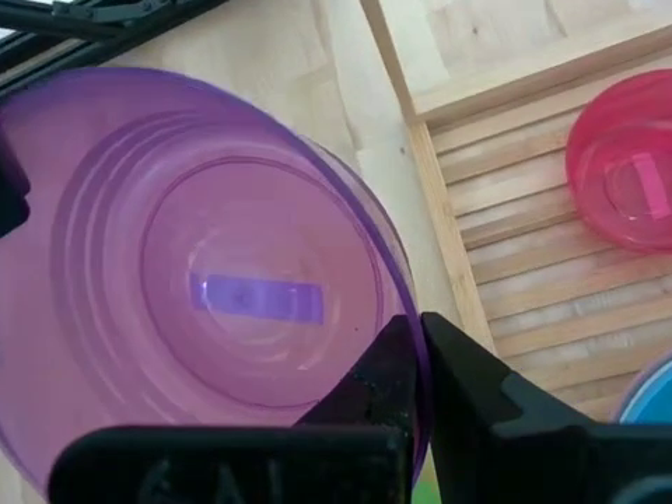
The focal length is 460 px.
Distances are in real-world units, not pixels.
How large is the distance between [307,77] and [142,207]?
0.316 meters

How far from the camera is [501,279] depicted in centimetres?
31.6

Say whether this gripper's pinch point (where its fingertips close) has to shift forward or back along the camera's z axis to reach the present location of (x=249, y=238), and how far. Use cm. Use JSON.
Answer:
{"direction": "forward", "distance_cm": 2.7}

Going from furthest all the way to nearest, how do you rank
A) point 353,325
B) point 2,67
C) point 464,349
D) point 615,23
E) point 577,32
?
point 2,67 → point 577,32 → point 615,23 → point 353,325 → point 464,349

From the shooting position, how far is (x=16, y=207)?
4.10 inches

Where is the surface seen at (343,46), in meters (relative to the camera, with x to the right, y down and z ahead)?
(0.007, -0.184, 0.407)

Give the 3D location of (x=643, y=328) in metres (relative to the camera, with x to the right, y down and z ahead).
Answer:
(0.200, 0.050, 0.279)

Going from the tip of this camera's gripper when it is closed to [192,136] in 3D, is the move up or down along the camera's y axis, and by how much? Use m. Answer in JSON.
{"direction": "up", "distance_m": 0.049}

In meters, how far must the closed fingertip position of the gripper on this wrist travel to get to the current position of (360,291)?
0.024

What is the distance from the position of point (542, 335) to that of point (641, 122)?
16.6cm

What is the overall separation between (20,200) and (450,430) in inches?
4.07

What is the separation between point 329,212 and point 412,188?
0.801 feet

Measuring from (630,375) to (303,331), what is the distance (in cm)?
25.0

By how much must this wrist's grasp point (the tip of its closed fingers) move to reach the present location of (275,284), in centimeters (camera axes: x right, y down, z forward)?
(-3.6, -1.0, 2.8)

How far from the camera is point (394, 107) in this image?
0.378 m

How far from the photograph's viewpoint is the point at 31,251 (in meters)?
0.124

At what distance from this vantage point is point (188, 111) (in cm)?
10.8

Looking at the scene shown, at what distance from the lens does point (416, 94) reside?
0.342m

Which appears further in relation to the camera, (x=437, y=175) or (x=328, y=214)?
(x=437, y=175)

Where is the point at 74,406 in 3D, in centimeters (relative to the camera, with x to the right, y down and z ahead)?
(-7.5, 4.4, 13.3)

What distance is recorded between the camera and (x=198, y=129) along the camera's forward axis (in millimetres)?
116

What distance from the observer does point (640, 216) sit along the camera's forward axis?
292 millimetres

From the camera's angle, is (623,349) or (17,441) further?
(623,349)

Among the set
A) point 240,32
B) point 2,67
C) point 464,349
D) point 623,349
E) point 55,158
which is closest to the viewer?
point 464,349

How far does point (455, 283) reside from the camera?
31.5 cm

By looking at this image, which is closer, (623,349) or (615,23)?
(623,349)

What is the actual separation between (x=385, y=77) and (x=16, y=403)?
1.142ft
